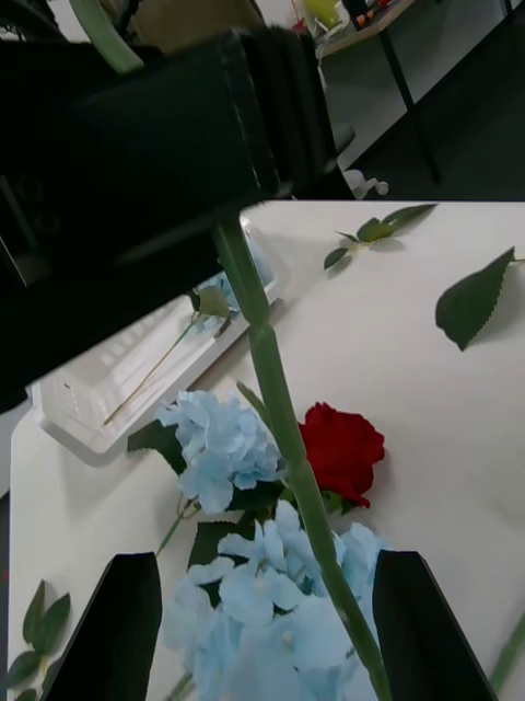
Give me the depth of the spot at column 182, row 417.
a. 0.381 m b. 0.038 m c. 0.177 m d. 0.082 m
a.

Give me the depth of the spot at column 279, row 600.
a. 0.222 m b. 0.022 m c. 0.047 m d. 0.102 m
a.

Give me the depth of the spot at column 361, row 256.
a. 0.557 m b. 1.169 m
a.

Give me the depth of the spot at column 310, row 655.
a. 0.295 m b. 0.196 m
b.

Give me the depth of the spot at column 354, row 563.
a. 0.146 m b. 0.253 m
b.

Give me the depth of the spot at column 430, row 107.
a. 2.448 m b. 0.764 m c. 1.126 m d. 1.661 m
a.

